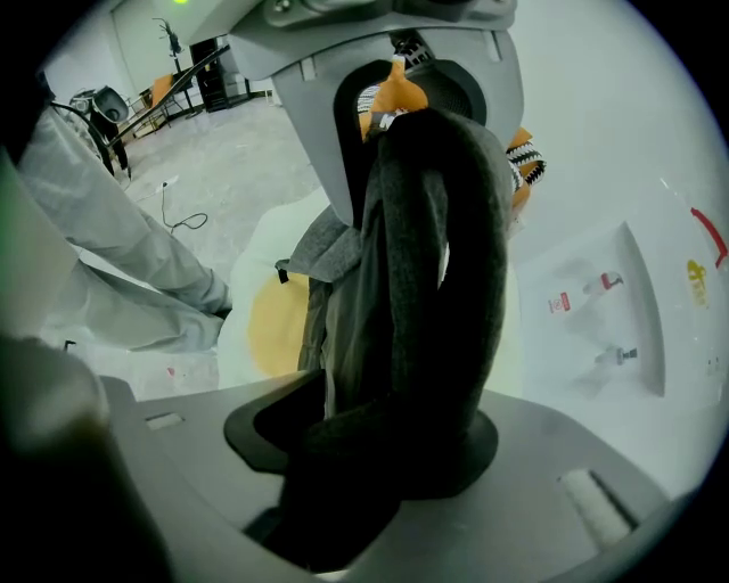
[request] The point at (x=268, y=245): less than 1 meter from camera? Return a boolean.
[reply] True
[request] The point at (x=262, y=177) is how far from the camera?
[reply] 88.6 centimeters.
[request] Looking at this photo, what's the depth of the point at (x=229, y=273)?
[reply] 66.5 centimeters.
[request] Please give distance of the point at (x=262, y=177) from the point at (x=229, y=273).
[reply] 67.2 centimeters.
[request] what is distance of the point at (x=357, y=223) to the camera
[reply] 10.8 centimeters.
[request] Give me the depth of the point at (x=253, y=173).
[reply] 88.4 centimeters.
